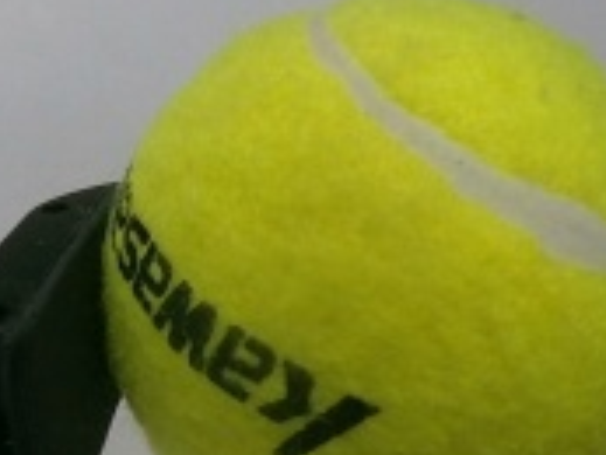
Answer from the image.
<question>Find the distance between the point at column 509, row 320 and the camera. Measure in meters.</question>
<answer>0.068</answer>
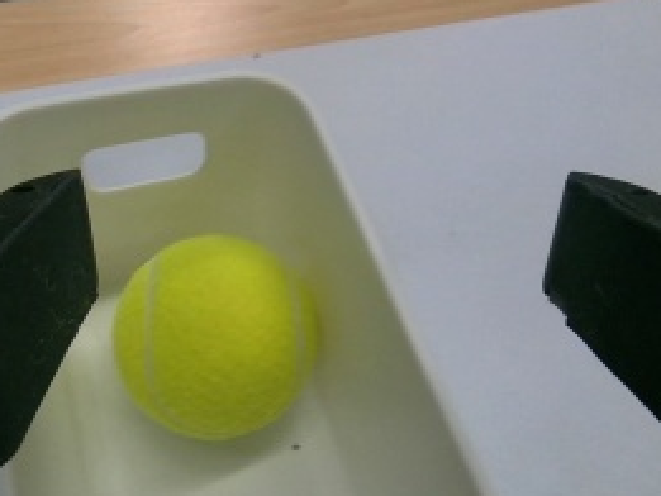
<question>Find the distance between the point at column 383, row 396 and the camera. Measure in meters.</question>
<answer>0.155</answer>
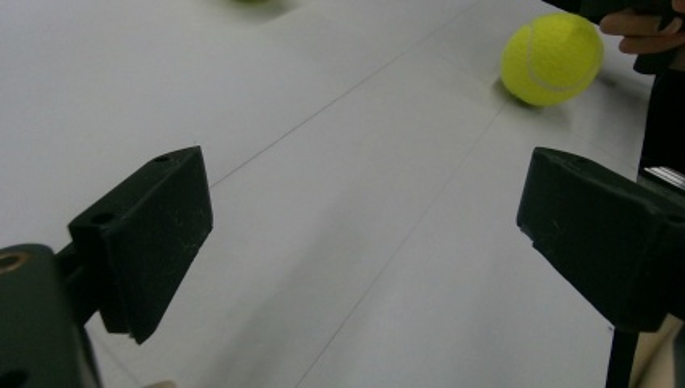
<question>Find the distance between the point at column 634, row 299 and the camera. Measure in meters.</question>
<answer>0.065</answer>
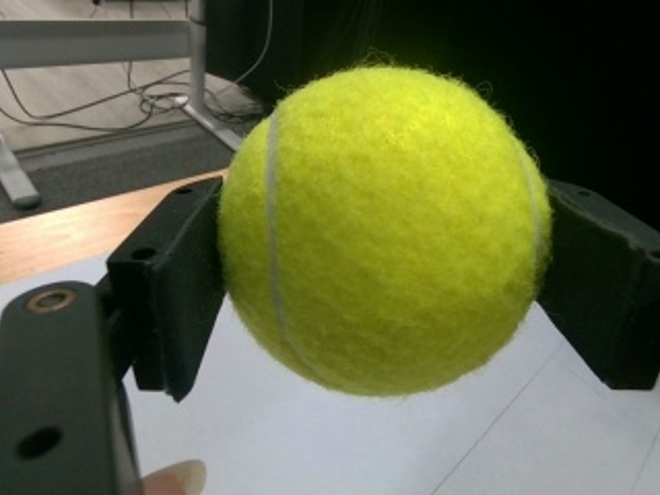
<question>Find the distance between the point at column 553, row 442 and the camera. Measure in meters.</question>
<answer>0.320</answer>
